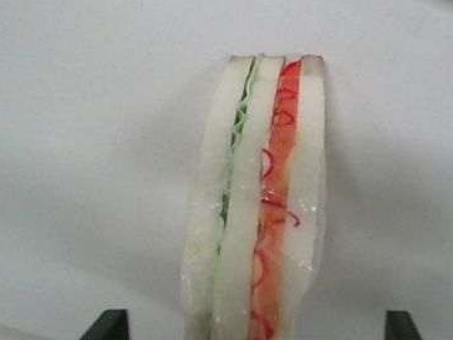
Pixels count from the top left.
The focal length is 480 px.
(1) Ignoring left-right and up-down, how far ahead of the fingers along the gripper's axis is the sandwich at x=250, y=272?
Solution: 1.1 centimetres
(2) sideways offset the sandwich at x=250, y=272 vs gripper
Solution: left by 0.4 centimetres
